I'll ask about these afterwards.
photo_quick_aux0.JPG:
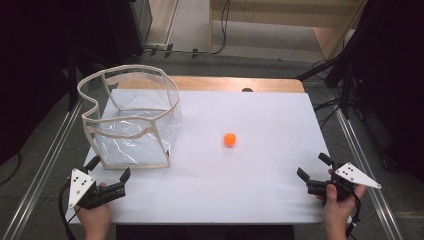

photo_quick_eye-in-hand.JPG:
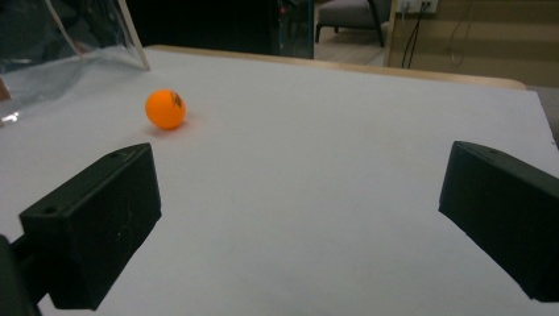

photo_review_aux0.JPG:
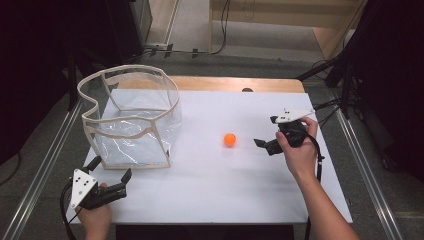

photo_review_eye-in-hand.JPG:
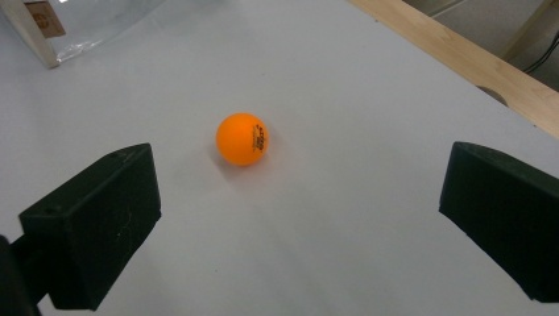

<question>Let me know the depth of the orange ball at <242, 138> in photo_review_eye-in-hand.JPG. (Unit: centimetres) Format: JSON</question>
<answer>{"estimate_cm": 20.5}</answer>
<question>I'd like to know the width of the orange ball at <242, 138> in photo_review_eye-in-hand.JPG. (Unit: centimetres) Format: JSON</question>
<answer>{"estimate_cm": 3.8}</answer>
